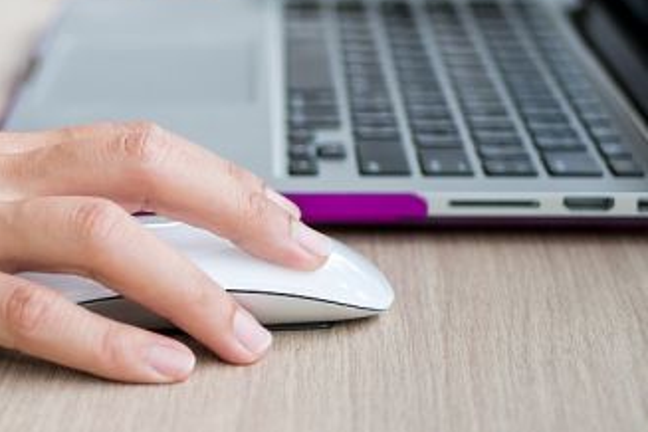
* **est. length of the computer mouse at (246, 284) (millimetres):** 106
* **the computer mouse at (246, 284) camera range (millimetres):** 628
